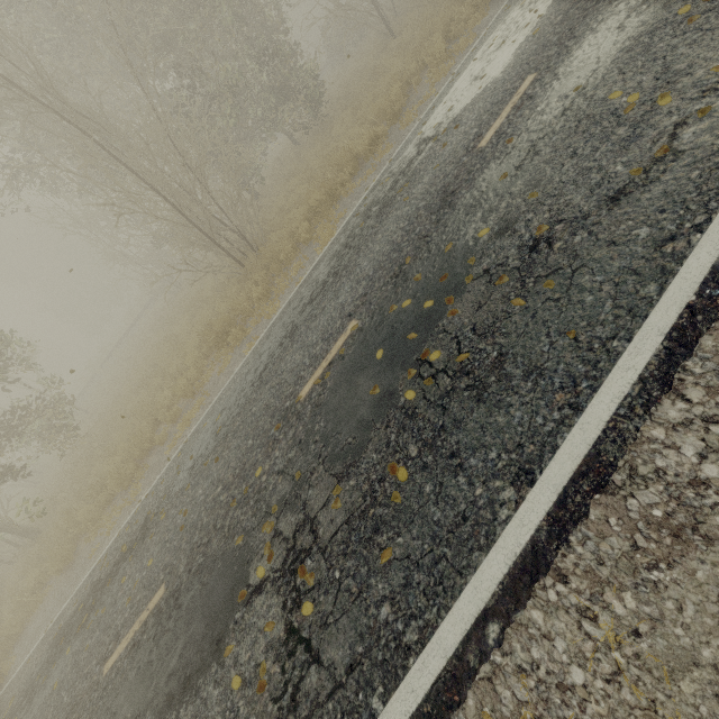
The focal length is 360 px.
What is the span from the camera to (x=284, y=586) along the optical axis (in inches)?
151

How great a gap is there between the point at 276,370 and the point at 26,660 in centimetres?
910

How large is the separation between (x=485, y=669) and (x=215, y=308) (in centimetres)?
1354

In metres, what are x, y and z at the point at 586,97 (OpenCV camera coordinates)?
(2.92, -3.37, 4.61)

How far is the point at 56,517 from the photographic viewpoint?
13.1m

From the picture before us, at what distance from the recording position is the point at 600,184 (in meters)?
3.75

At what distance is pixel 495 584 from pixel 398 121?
471 inches

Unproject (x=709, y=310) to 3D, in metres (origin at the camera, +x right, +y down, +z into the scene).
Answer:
(2.55, -0.36, 2.62)

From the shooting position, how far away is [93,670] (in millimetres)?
5605

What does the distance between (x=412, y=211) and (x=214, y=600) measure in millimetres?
6491

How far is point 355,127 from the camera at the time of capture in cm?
1309

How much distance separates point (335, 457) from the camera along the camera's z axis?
4324mm

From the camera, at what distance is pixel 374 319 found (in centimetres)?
530

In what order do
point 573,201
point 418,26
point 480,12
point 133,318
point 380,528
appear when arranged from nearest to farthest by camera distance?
point 380,528
point 573,201
point 480,12
point 418,26
point 133,318

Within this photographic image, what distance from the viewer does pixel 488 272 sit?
13.8ft

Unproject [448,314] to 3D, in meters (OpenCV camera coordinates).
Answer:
(1.06, -0.54, 4.26)

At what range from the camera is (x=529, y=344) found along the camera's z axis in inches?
132

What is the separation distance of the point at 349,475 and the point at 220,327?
7999 mm

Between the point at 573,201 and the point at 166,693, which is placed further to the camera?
the point at 166,693

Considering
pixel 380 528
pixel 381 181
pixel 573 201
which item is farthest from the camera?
pixel 381 181

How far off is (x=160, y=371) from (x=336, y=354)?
11774 millimetres

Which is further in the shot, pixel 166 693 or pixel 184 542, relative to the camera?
pixel 184 542

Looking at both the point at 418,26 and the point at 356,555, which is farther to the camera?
the point at 418,26
